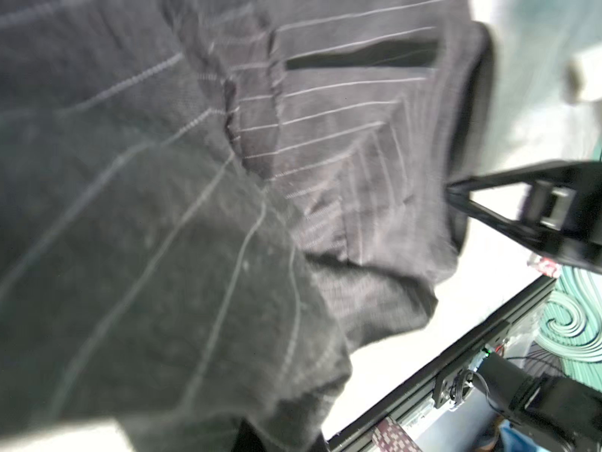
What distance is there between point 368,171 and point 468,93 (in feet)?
0.44

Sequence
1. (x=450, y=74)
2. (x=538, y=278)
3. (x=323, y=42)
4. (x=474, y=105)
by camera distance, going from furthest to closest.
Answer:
(x=538, y=278)
(x=474, y=105)
(x=450, y=74)
(x=323, y=42)

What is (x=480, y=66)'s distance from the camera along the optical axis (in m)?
0.23

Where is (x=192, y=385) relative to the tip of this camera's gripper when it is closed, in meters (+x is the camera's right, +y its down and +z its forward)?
(-0.016, -0.016, -0.034)

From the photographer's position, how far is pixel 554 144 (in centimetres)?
37.1

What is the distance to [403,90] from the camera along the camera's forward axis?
173mm

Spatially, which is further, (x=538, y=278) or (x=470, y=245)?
(x=538, y=278)

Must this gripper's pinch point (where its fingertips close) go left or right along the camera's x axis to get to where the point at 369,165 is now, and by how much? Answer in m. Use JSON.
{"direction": "right", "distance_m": 0.053}

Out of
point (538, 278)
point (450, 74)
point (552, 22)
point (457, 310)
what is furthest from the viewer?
point (538, 278)

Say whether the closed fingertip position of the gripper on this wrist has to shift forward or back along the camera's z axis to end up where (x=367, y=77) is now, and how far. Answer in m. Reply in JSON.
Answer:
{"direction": "forward", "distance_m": 0.058}

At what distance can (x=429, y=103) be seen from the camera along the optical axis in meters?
0.20

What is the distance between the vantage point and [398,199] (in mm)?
202

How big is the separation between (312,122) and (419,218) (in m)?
0.15

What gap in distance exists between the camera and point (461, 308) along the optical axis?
37.2cm

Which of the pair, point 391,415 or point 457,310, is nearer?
point 391,415

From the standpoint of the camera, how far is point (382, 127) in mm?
169

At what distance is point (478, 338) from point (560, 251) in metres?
0.31

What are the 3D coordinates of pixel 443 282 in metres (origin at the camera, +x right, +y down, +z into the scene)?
(0.163, 0.062, 0.310)

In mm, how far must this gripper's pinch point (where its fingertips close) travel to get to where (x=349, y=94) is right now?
136

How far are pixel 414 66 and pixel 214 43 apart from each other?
136 mm

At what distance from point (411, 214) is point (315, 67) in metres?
0.14

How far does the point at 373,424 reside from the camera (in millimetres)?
78

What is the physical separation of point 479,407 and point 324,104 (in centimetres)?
70.8

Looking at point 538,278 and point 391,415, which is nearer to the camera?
point 391,415

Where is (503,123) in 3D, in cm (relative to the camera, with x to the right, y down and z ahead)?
(20.5, -9.7, 28.2)

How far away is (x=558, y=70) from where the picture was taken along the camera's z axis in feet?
1.03

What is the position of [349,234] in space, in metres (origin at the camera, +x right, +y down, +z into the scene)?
(0.031, 0.005, 0.172)
